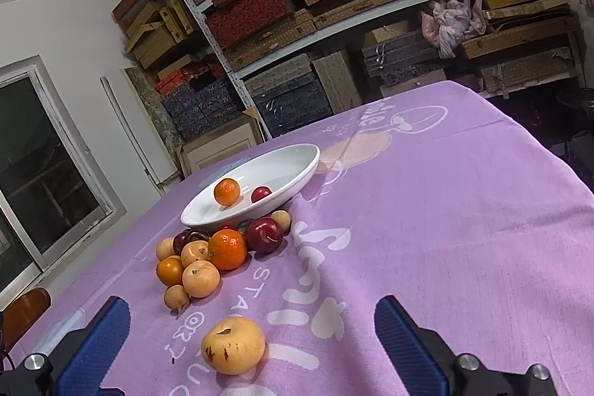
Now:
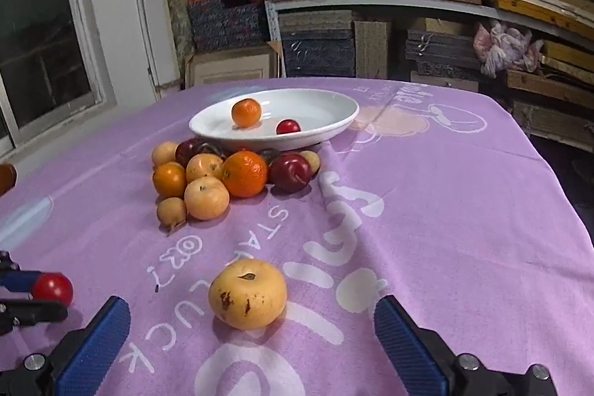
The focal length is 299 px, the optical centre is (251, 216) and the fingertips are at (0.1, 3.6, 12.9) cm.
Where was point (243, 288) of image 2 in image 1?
[220, 341]
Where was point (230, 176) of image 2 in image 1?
[214, 255]
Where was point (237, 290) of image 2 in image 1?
[216, 344]
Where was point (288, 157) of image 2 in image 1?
[258, 223]
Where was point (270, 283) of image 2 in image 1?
[243, 332]
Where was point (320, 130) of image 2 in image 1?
[286, 187]
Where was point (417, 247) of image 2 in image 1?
[383, 261]
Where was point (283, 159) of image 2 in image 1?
[254, 226]
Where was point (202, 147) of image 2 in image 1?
[191, 236]
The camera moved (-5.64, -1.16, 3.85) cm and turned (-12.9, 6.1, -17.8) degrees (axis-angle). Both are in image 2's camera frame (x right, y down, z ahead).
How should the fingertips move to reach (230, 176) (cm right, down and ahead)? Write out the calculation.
Match in image 1: (214, 255)
Lens distortion: small
Corrected for the turn = (214, 255) rotated by (12.9, -6.1, 17.8) degrees = (182, 170)
Shift in x = 182 − 230 = -48 px
Pixels from centre = 182 − 251 = -69 px
Depth = (focal length × move right − pixels from centre × move ahead) ÷ shift = (299 × (-5.64) − (-69) × 3.85) ÷ (-48) = (-1686.36 − (-265.65)) ÷ (-48) = -1420.71 ÷ (-48) = 29.6 cm
Right of the camera = (x − centre x) × depth ÷ focal length = (230 − 251) × 29.6 ÷ 299 = -2.1 cm
Down from the camera = (y − centre y) × depth ÷ focal length = (176 − 216) × 29.6 ÷ 299 = -4.0 cm
Offset = (right, down, depth) − fingertips = (-2.1, -4.0, 29.6) − (0.1, 3.6, 12.9) = (-2.2, -7.6, 16.7) cm
Would closing now pinch that exact spot? no
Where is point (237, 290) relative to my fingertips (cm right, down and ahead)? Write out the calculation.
Match in image 1: (216, 344)
Lens distortion: too large to triangulate
Estimated depth ≈ 16.3 cm
Right of the camera ≈ -0.8 cm
Down from the camera ≈ 4.2 cm
Offset = (right, down, depth) − fingertips = (-0.8, 4.2, 16.3) − (0.1, 3.6, 12.9) = (-0.9, 0.6, 3.4) cm
Would closing now pinch that exact spot? no
